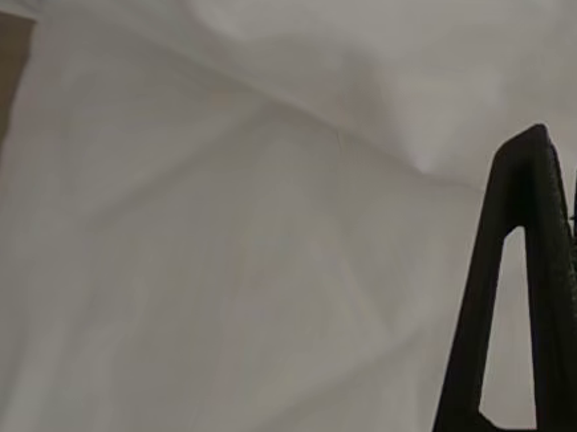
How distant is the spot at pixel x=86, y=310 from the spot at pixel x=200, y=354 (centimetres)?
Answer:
5.7 cm
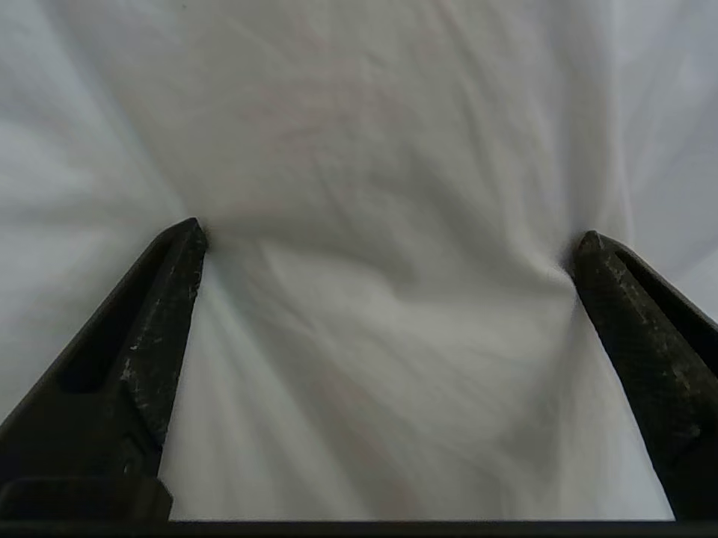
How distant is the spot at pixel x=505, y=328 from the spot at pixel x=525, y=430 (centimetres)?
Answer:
2.9 cm
